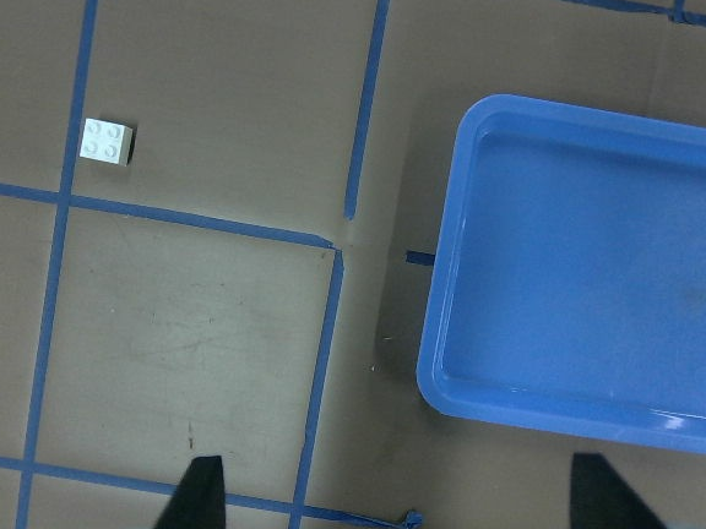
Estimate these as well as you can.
Seen from the camera, the blue tape lines @ column 194, row 219 lies at a depth of 19.3 inches.
Seen from the camera, pixel column 17, row 189 lies at a depth of 19.2 inches.
Seen from the camera, pixel column 590, row 77 lies at a depth of 18.7 inches.
Seen from the camera, pixel column 408, row 97 lies at a depth of 18.9 inches.
Seen from the camera, pixel column 65, row 366 lies at a depth of 19.7 inches.
Seen from the camera, pixel column 11, row 306 lies at a depth of 19.6 inches.
